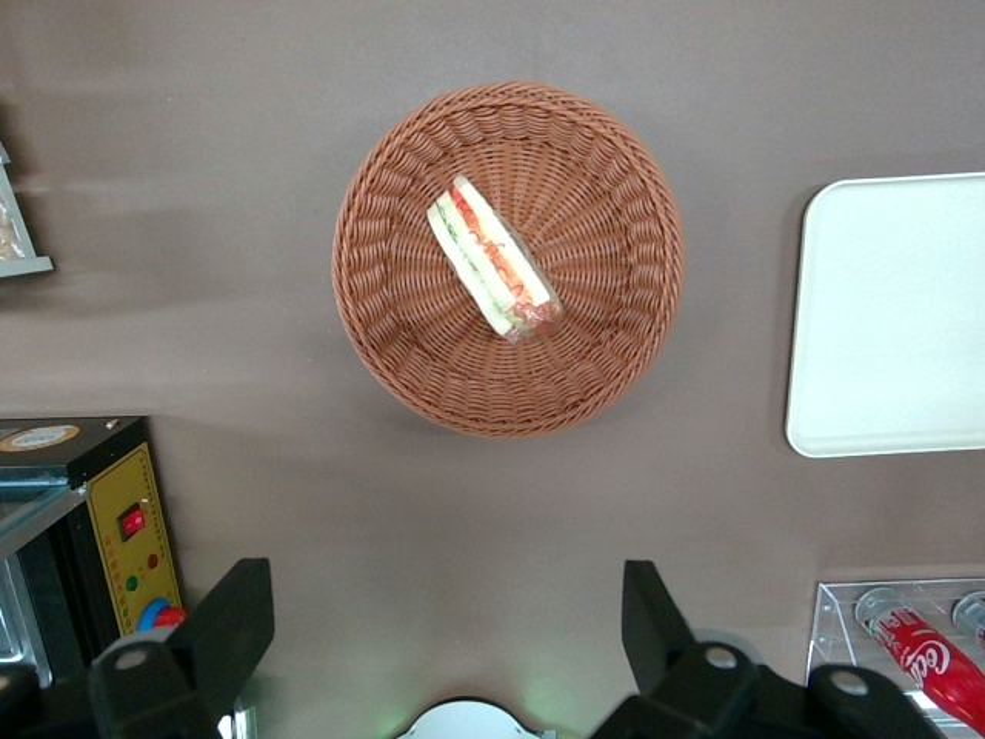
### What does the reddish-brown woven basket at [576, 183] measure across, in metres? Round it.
~0.29 m.

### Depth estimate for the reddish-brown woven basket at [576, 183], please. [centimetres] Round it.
~52 cm.

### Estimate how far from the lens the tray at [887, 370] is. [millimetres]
~577 mm.

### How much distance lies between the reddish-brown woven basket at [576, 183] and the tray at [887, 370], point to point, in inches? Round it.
~14 in.

